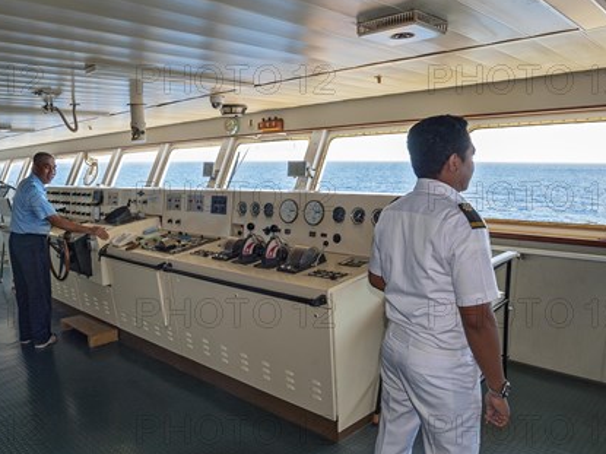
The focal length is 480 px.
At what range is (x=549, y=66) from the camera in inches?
134

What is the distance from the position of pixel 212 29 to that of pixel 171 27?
0.68ft

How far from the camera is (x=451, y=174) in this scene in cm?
152

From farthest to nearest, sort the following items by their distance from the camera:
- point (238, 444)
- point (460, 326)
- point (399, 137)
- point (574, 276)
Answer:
point (399, 137), point (574, 276), point (238, 444), point (460, 326)

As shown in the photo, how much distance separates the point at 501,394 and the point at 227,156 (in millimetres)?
5329

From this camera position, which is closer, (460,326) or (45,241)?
(460,326)

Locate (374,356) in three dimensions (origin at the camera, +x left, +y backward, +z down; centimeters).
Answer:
(-40, -268, 73)

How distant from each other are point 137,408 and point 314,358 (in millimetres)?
1243

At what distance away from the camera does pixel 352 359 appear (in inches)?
98.8

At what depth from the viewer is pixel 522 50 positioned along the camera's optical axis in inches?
119

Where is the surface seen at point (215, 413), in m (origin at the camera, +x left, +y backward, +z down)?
(0.53, -2.81, 1.12)

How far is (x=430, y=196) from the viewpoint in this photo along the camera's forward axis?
150cm

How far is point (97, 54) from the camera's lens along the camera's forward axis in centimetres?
301

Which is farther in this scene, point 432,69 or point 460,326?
point 432,69

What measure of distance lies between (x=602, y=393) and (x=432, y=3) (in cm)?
267

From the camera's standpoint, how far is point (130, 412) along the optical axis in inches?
111

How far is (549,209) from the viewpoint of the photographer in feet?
12.7

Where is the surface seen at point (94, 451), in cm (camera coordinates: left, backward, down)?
(110, -240, 118)

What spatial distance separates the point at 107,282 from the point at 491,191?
331 cm

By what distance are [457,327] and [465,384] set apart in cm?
18

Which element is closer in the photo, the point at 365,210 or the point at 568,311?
the point at 365,210

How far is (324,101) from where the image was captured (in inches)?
202

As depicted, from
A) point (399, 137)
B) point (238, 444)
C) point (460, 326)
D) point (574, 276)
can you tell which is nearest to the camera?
point (460, 326)
